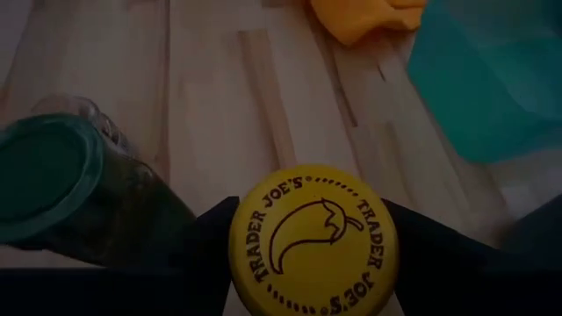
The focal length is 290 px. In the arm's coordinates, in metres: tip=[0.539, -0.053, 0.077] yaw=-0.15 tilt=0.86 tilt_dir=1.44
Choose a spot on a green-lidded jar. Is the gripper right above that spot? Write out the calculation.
Green-lidded jar: at (44, 175)
Spot straight below the gripper: (310, 208)
Gap right in the image ≈ -0.084 m
Gap up in the image ≈ 0.001 m
Image right, in the arm's axes = (cos(yaw), sin(yaw)) = (cos(-0.15), sin(-0.15)) = (0.989, -0.149)
Image up, in the arm's axes = (-sin(yaw), cos(yaw)) = (0.149, 0.989)
Move = gap right * image right + gap up * image up = -0.084 * (0.989, -0.149) + 0.001 * (0.149, 0.989) = (-0.083, 0.014) m
New position = tip + move = (0.539, -0.053) + (-0.083, 0.014) = (0.456, -0.039) m
Distance to move = sqrt((-0.083)^2 + 0.014^2) = 0.084 m
Lined up (within 0.02 m)? 0.084 >= 0.02, so no
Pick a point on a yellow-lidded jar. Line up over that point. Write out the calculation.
Yellow-lidded jar: at (313, 239)
Spot straight below the gripper: (310, 208)
Gap right in the image ≈ -0.001 m
Gap up in the image ≈ -0.018 m
Image right, in the arm's axes = (cos(yaw), sin(yaw)) = (cos(-0.15), sin(-0.15)) = (0.989, -0.149)
Image up, in the arm's axes = (-sin(yaw), cos(yaw)) = (0.149, 0.989)
Move = gap right * image right + gap up * image up = -0.001 * (0.989, -0.149) + (-0.018) * (0.149, 0.989) = (-0.004, -0.018) m
New position = tip + move = (0.539, -0.053) + (-0.004, -0.018) = (0.535, -0.071) m
Distance to move = sqrt((-0.004)^2 + (-0.018)^2) = 0.018 m
Lined up before the move (within 0.02 m)? 0.018 < 0.02, so yes
